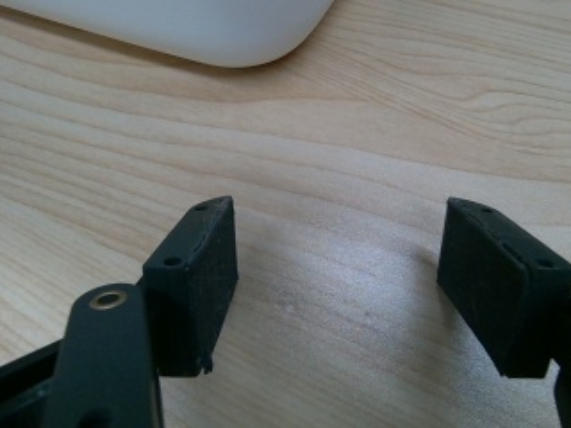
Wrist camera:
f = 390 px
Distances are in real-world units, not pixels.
d(the spot at column 377, row 68, the spot at column 41, row 191) = 12.3 centimetres
camera depth of the spot at column 232, row 350 = 9.8 centimetres
the spot at column 41, row 191 depth from viewpoint = 12.5 centimetres
distance from camera to the spot at column 475, row 40 = 15.1 centimetres
the spot at column 488, row 232 distance to camera = 7.4 centimetres
